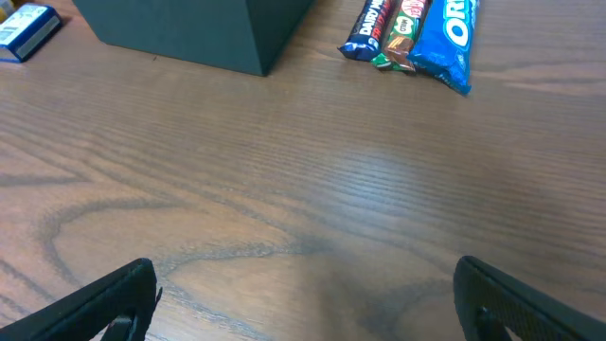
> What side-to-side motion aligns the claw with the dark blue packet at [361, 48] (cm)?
Roughly 5 cm right for the dark blue packet at [361, 48].
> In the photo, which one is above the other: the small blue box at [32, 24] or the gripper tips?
The small blue box at [32, 24] appears above the gripper tips in the photo.
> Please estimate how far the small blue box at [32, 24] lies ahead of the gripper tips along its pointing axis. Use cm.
The small blue box at [32, 24]: 30 cm.
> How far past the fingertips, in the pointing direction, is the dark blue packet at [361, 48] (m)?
Looks like 0.23 m.
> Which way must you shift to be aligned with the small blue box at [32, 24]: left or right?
Left, I think.
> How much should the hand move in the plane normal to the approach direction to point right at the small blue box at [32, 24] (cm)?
The alignment correction needed for the small blue box at [32, 24] in gripper coordinates is 30 cm left and 8 cm up.
